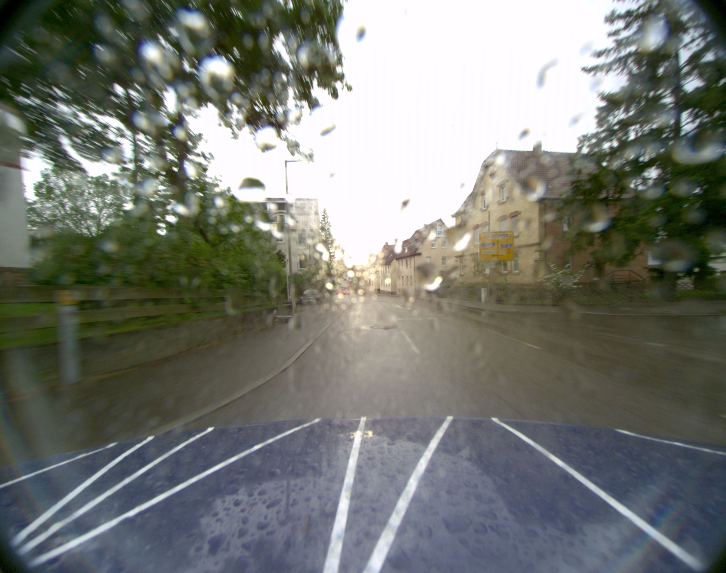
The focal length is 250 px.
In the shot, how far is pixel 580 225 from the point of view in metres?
15.7

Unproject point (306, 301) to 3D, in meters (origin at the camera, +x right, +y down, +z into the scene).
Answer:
(-5.53, 1.14, 24.09)

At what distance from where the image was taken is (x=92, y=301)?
4533 mm

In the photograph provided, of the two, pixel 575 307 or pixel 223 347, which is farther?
pixel 575 307

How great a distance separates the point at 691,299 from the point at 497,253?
892 cm

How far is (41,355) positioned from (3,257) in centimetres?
1258

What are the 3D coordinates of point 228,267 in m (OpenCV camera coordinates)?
(-4.76, -0.75, 8.96)

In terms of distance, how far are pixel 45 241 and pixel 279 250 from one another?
27.9 meters

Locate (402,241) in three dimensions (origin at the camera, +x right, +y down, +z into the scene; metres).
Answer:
(8.97, -11.34, 59.96)

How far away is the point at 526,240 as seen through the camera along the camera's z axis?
1951cm

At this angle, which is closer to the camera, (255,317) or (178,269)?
(178,269)

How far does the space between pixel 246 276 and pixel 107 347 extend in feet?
16.9

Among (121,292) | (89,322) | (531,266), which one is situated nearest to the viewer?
(89,322)

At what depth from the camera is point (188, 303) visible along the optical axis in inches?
262

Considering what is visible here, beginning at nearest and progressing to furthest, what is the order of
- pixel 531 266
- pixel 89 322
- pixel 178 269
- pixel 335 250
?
pixel 89 322, pixel 178 269, pixel 531 266, pixel 335 250

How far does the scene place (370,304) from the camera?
71.3 feet

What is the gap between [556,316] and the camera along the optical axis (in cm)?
1164

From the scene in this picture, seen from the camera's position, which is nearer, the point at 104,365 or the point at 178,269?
the point at 104,365

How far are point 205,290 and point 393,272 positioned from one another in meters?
49.5

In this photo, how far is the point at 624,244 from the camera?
1136cm

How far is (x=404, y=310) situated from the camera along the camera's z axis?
53.5 feet

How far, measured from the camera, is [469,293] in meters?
22.7

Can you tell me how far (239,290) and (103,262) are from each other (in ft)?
12.6
